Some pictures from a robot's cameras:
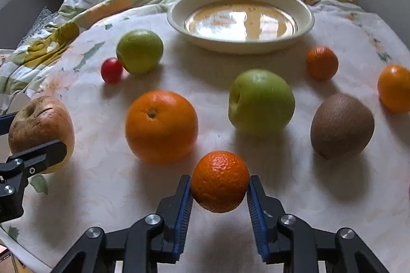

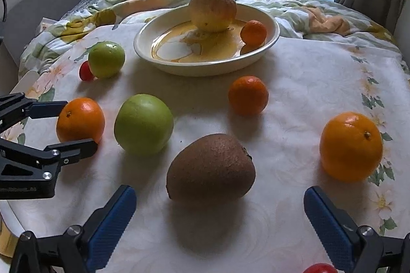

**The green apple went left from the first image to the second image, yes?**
yes

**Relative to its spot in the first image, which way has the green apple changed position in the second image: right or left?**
left

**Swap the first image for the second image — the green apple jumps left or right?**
left

